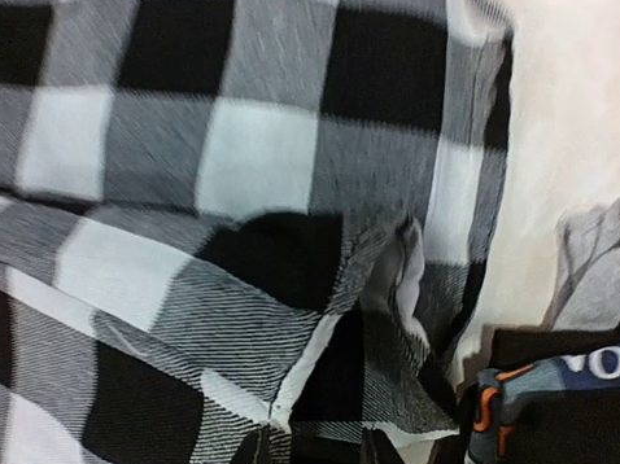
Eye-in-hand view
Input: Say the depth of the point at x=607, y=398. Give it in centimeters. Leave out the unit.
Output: 9.7
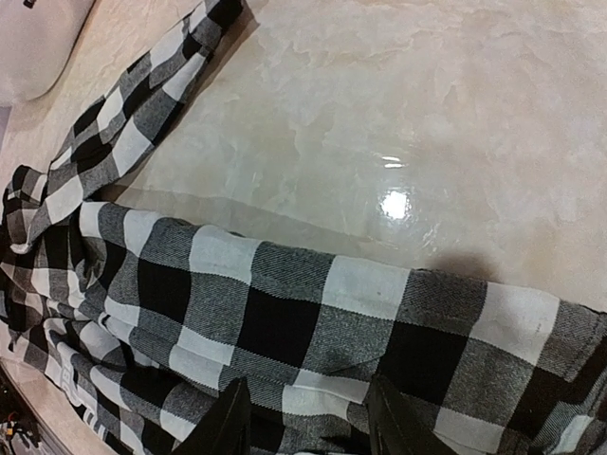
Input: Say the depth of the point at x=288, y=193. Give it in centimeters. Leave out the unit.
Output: 18.8
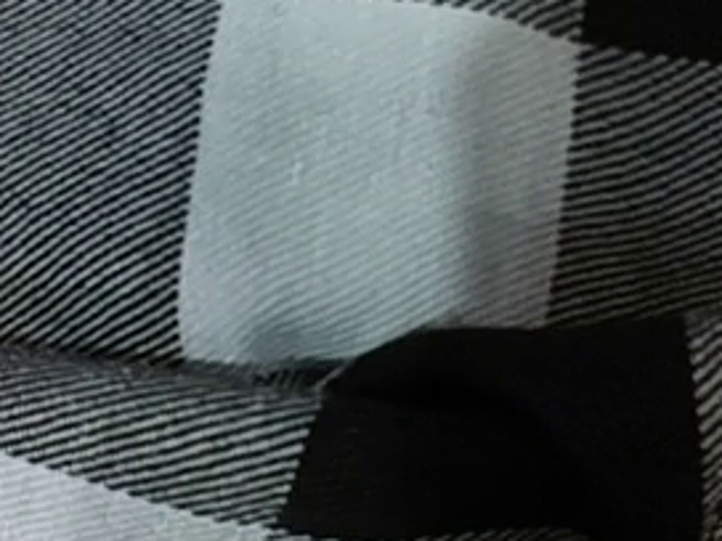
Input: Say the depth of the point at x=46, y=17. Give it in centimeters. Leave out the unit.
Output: 8.9
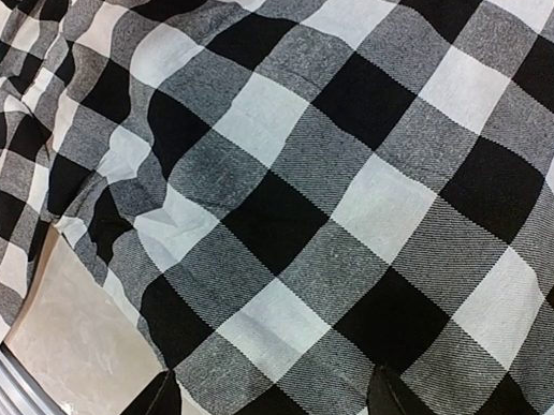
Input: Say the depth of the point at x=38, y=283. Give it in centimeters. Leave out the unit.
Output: 24.1
